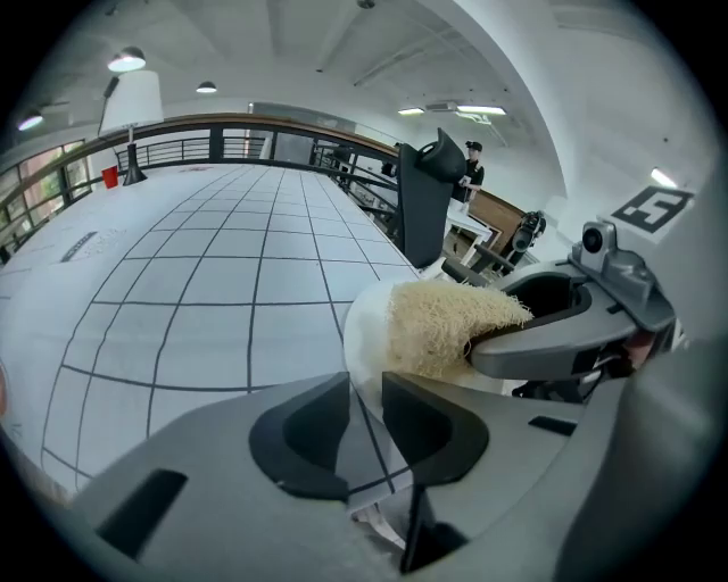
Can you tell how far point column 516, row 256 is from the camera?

2878 mm

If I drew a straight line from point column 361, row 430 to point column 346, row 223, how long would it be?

317 mm

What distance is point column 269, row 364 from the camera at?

100 mm

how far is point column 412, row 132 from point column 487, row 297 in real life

7136 mm

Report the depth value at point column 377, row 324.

151 mm

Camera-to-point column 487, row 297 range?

91 mm

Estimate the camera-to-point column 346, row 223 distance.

318 mm

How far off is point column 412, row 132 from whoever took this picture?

4525 mm

